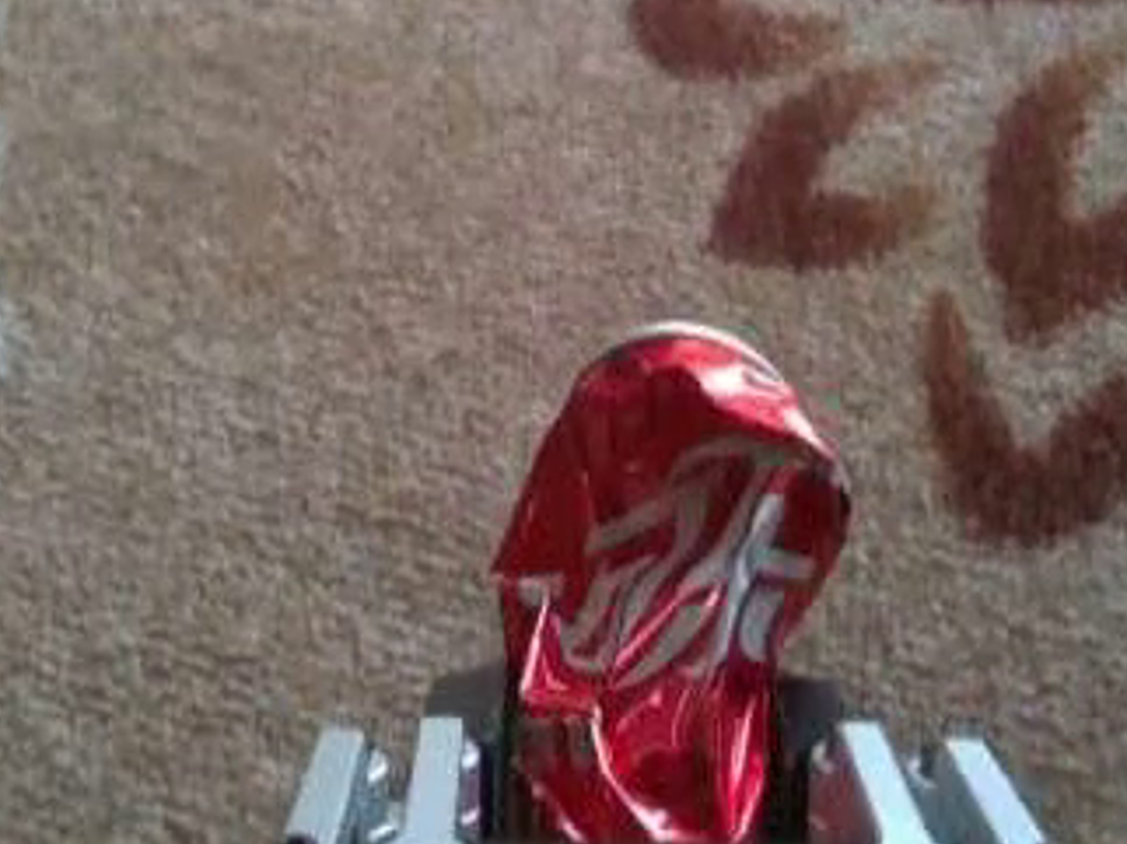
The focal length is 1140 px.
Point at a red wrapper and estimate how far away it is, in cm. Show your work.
Position in the image: (663, 576)
Endpoints: (502, 546), (791, 630)
Apparent size = sqrt((791 - 502)^2 + (630 - 546)^2) = 301 px
Actual size ≈ 4.6 cm
Distance from the camera = focal length * actual size / apparent size = 1140 * 4.6 / 301 = 17.4 cm
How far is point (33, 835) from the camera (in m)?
0.221
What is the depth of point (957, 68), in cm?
29.1
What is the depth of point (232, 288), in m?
0.282
